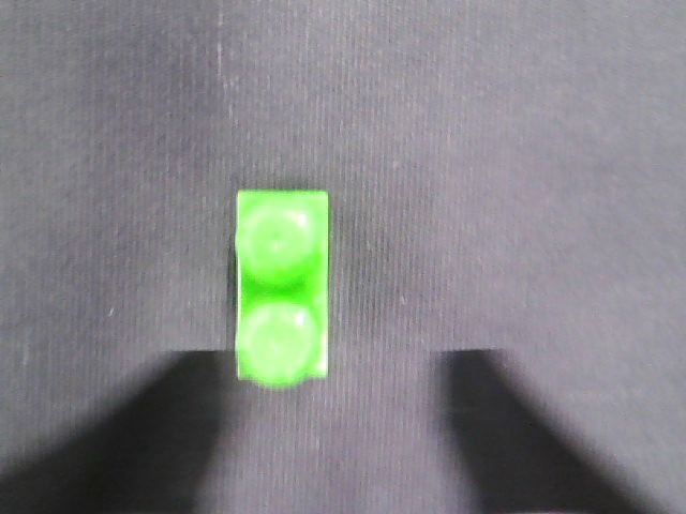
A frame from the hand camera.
Q1. If the photo were flipped horizontally, which side would the dark grey woven conveyor be on, left or right?
A1. Left.

Q2. In a coordinate system for this image where y increases upward, would the dark grey woven conveyor get a higher y value than the green block located at 282,288?
A2. Yes.

Q3. Bucketing x into two bins where bin 0 is the left half, which does the dark grey woven conveyor fall in, column 0 or column 1?
A3. Column 1.

Q4. In a NumPy image array indexed as img[row, col] with row 0 at the top, is the row index of the green block located at 282,288 larger than that of the dark grey woven conveyor?
A4. Yes.

